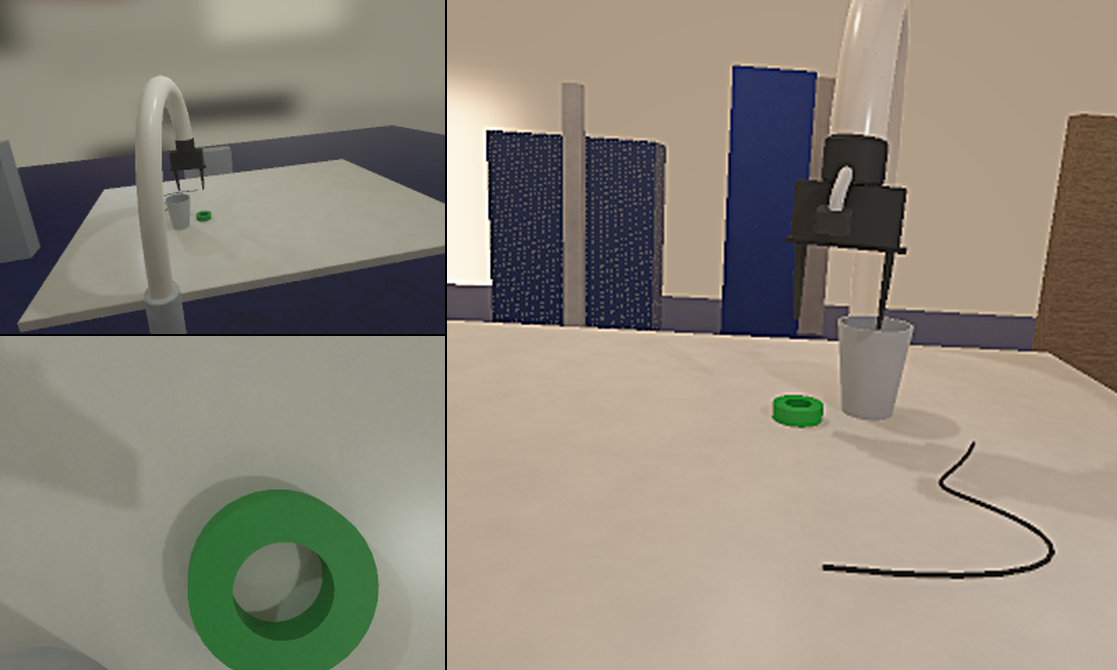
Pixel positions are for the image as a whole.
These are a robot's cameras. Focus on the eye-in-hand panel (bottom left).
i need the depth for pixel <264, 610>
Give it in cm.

I'd estimate 23.3 cm.

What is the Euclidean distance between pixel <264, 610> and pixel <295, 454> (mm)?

Roughly 54 mm in a straight line.

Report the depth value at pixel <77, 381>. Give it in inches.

The depth is 8.6 in.

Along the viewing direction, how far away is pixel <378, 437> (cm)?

Maybe 22.6 cm.

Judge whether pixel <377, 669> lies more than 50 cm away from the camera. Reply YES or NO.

NO

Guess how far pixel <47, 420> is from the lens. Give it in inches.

I'd say 8.7 in.

